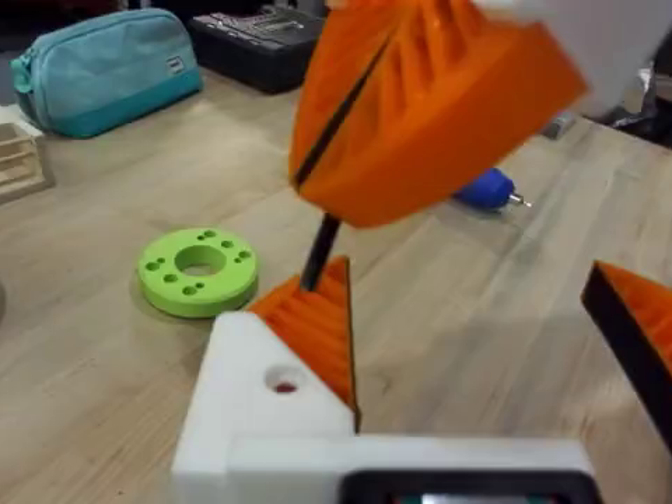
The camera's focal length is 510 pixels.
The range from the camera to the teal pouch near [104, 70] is 0.55 meters.
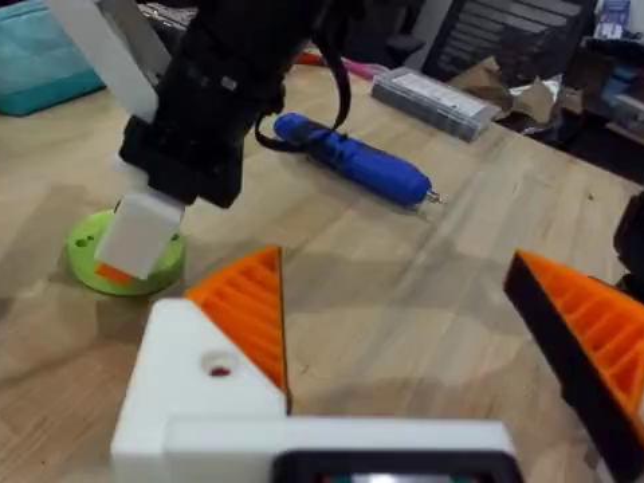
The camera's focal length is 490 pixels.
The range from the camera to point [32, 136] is 0.49 meters.
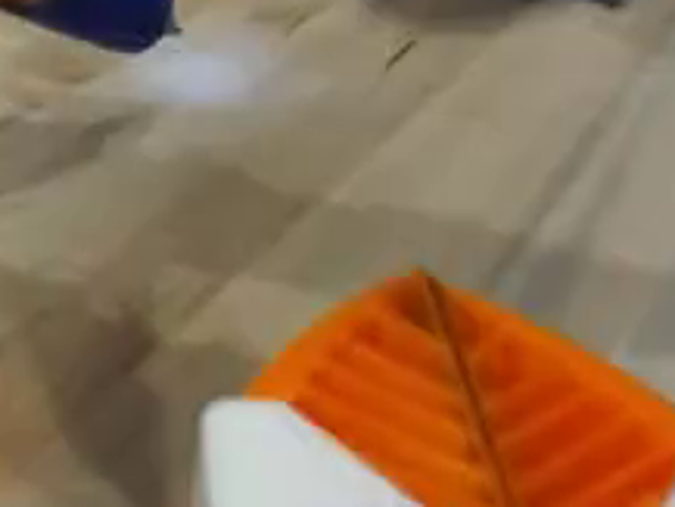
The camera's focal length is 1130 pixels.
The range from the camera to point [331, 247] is 0.50 meters.
